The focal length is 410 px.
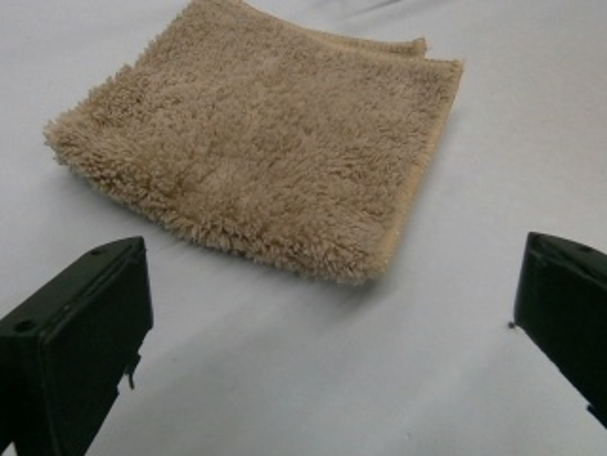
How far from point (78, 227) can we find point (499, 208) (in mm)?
164

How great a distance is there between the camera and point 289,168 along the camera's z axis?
15.1cm

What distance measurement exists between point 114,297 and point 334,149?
0.338ft

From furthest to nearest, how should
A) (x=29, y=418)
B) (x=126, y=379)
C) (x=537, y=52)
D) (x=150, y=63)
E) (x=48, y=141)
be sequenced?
(x=537, y=52), (x=150, y=63), (x=48, y=141), (x=126, y=379), (x=29, y=418)

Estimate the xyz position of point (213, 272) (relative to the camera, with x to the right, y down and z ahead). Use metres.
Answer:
(-0.031, 0.015, 0.140)

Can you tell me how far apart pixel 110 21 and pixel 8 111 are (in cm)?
7.8

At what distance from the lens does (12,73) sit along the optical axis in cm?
18.4

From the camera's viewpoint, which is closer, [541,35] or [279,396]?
[279,396]

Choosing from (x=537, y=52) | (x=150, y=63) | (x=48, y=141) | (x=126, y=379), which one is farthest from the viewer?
(x=537, y=52)

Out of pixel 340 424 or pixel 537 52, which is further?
pixel 537 52

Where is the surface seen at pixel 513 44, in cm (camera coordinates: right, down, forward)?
(12.4, -10.8, 24.6)

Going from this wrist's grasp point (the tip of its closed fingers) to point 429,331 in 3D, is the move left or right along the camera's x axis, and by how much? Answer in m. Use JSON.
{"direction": "right", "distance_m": 0.036}

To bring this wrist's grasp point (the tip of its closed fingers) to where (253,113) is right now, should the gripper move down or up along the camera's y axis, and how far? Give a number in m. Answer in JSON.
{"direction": "up", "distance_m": 0.054}

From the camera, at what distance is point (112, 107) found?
158mm

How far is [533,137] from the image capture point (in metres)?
0.200

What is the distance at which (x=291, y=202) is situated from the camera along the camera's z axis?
14.3cm

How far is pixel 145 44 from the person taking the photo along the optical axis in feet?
0.675

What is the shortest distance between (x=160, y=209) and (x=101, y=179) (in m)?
0.024

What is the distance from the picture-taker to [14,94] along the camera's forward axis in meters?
0.176

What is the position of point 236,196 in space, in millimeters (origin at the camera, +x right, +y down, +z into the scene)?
(-24, -11, 143)

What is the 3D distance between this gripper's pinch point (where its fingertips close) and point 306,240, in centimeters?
2.3

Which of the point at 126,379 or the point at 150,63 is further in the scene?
the point at 150,63

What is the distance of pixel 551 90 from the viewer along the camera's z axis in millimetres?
224

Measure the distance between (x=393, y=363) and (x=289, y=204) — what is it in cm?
6.2

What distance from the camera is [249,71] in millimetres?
178

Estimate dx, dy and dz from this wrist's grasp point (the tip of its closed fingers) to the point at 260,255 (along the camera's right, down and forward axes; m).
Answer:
(-0.021, 0.002, 0.028)
